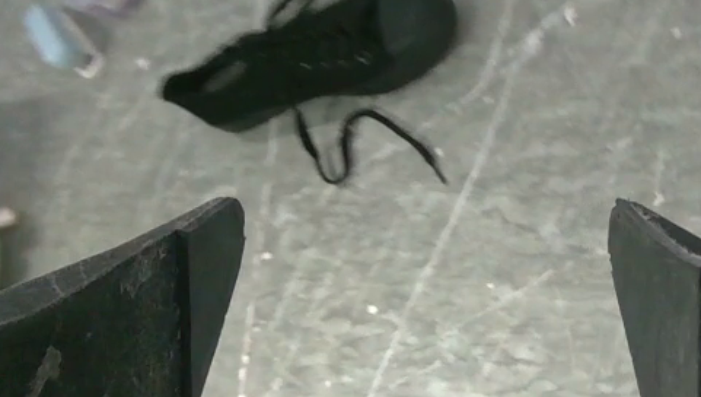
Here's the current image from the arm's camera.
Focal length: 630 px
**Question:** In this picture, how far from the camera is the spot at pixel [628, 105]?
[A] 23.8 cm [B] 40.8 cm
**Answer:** B

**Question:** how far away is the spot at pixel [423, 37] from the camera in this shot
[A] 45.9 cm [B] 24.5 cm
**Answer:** A

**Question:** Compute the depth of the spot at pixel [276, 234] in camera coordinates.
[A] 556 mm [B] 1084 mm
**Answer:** A

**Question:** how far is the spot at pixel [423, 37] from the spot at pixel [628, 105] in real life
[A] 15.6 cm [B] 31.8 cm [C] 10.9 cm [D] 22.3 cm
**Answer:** A

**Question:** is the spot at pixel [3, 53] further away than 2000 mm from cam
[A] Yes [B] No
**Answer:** B

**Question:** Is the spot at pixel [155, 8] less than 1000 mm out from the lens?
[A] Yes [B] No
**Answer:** A

